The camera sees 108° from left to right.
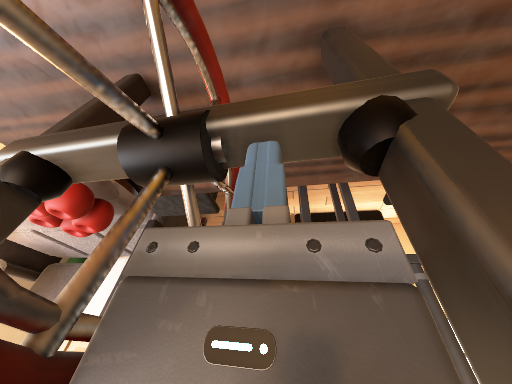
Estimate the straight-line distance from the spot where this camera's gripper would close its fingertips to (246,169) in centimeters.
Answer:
3.3

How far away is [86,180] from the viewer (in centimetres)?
20.0

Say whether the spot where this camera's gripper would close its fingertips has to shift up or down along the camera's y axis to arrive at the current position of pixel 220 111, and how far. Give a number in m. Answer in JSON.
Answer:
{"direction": "up", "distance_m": 0.043}

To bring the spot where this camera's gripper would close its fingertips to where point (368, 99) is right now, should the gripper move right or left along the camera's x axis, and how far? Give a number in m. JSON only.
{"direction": "right", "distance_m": 0.064}

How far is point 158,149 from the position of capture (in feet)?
0.448

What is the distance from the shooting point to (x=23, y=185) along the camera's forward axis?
6.55 inches

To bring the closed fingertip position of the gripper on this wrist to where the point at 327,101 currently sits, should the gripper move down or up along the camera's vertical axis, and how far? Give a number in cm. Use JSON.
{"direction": "up", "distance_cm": 4.1}

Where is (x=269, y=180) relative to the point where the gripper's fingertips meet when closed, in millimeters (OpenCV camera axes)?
(-2, 14, -38)

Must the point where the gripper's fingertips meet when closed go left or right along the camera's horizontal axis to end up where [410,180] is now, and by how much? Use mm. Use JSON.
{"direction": "right", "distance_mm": 67}

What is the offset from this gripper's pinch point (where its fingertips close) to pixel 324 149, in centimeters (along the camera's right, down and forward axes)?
(4.6, -1.4, 1.7)

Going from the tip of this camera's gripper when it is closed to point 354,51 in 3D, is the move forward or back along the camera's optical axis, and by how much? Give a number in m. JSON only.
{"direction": "forward", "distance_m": 0.056}

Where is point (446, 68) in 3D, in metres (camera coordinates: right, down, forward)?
(0.301, -0.195, 0.292)

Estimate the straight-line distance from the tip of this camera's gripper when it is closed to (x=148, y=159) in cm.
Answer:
9.0

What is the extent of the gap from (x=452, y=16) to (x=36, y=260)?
132.83 inches

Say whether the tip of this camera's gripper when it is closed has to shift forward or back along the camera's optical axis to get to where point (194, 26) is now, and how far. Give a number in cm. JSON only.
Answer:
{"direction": "forward", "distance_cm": 6.2}

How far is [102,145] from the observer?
0.161 meters

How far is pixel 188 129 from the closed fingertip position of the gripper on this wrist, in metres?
0.062

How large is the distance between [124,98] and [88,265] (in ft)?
0.293

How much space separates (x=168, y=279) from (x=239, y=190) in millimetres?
47

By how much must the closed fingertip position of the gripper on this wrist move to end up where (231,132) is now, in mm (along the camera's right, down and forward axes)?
(-27, -26, 11)
